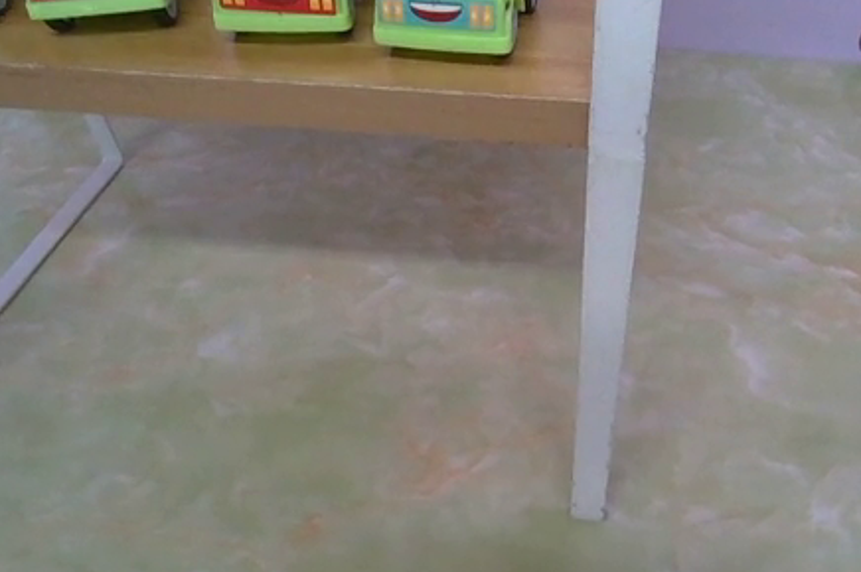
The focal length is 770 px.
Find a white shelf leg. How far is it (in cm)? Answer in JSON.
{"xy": [601, 306], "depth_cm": 19.5}
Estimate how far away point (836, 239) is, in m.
0.383
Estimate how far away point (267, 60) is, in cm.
16.8
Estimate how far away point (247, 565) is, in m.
0.268
